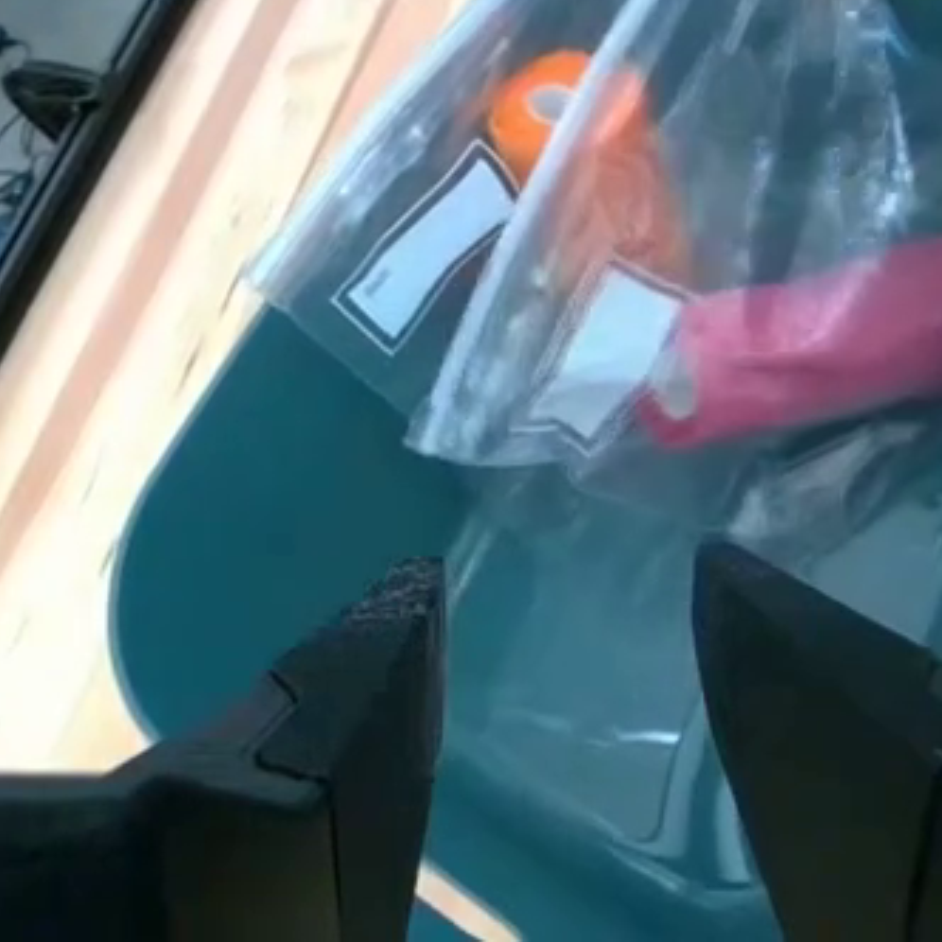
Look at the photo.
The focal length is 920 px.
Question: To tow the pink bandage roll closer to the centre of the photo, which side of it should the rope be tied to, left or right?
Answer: left

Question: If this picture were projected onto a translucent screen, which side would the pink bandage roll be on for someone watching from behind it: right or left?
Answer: left

